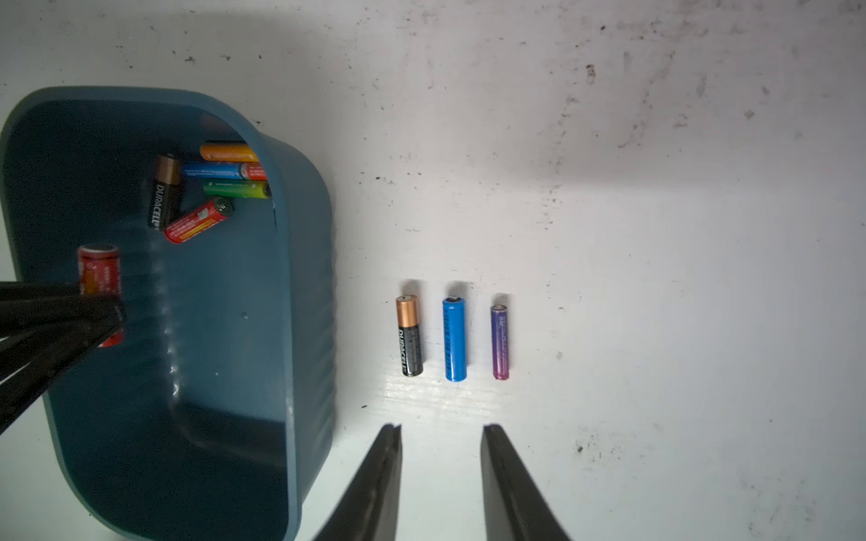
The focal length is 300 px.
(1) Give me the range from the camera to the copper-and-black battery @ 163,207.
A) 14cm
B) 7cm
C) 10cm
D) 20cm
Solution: D) 20cm
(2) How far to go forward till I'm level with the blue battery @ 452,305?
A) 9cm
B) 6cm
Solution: A) 9cm
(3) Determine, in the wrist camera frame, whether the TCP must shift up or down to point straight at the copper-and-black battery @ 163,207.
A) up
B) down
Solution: A) up
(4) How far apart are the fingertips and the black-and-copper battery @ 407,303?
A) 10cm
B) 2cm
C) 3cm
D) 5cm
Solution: A) 10cm
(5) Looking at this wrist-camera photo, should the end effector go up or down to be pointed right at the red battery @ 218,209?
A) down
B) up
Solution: B) up
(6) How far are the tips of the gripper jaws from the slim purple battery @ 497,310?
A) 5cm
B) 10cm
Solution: B) 10cm
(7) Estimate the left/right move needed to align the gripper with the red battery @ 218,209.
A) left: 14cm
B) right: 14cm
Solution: A) left: 14cm
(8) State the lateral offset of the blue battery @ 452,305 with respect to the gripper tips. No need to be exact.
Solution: Right: 1cm.
